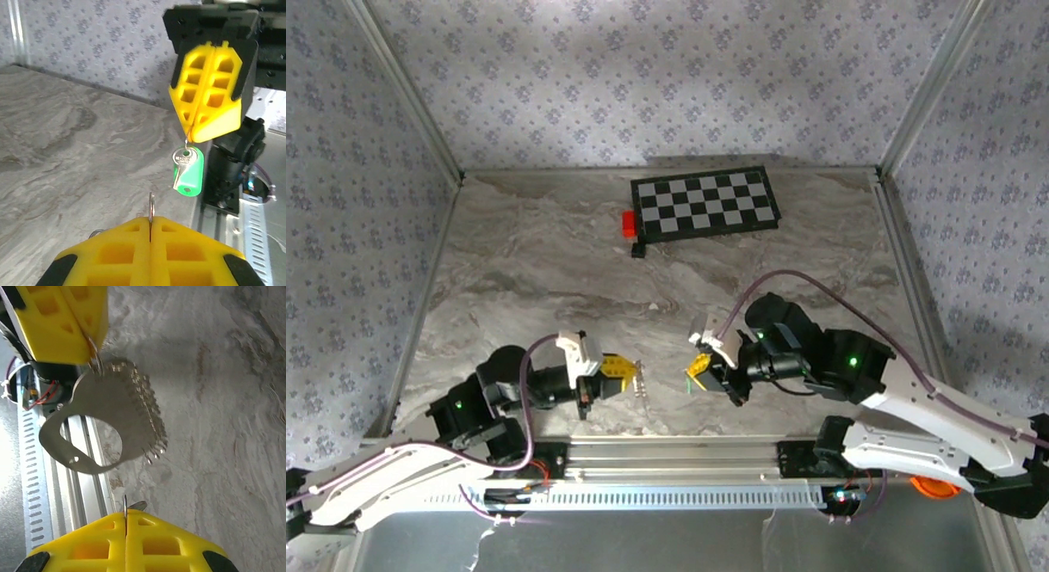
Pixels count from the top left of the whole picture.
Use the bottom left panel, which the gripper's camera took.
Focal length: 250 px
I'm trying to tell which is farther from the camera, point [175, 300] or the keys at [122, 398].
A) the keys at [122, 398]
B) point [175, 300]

B) point [175, 300]

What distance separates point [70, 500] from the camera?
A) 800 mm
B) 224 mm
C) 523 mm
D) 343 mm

D) 343 mm

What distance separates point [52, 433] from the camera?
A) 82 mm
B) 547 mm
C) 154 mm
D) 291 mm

C) 154 mm

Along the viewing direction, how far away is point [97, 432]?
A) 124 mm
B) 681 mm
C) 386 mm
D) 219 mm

C) 386 mm

